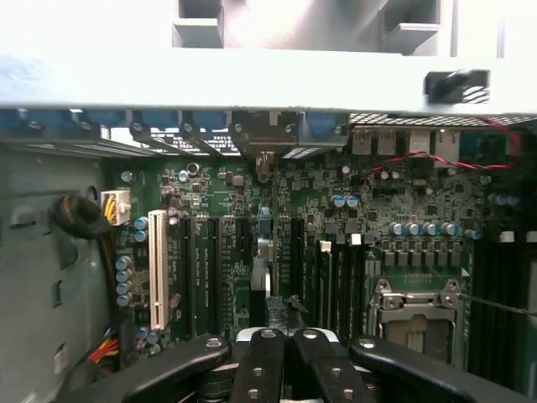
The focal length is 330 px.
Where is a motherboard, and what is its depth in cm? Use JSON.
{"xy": [357, 232], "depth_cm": 24.8}
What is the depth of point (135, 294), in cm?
24.8
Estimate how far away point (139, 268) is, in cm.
24.7
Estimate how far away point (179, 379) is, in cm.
8.6
